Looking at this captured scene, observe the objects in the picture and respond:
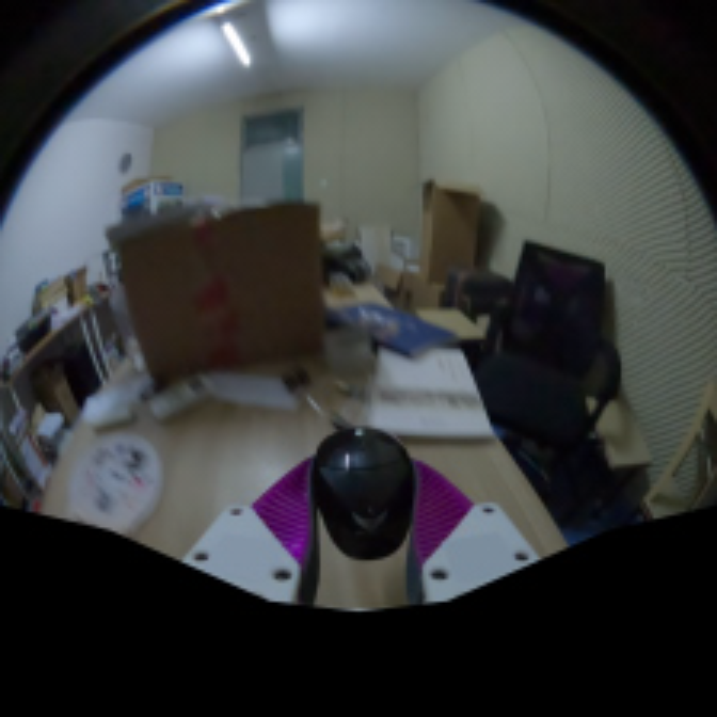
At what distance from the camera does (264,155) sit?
9.330 ft

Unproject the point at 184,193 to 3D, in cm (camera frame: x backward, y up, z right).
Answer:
(-283.1, 231.8, -247.1)

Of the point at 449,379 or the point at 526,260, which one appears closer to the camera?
the point at 449,379

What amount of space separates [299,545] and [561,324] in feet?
4.380

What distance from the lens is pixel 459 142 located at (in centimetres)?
197.2

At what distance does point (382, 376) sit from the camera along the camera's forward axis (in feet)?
1.604

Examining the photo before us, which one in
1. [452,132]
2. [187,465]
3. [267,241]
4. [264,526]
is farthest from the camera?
[452,132]

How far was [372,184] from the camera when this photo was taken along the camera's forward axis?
10.486 ft

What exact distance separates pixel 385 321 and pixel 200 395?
17.90 inches

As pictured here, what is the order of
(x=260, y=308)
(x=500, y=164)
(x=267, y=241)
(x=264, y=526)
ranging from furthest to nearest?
(x=500, y=164)
(x=260, y=308)
(x=267, y=241)
(x=264, y=526)

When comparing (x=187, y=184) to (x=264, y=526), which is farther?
(x=187, y=184)

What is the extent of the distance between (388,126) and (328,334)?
151.20 inches

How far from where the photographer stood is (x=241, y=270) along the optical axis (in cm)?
46.3

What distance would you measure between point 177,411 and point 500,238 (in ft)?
7.096

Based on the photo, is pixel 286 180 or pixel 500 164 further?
pixel 286 180

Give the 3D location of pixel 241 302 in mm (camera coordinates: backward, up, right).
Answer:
(-491, 105, -222)

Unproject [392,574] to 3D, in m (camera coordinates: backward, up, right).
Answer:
(-0.207, -0.209, 0.032)

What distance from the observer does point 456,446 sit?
359mm

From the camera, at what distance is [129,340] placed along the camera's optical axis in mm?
529

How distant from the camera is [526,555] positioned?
0.062 meters

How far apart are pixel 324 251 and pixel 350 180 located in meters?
2.699

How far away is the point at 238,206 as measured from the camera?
419mm

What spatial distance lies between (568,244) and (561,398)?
2.986ft
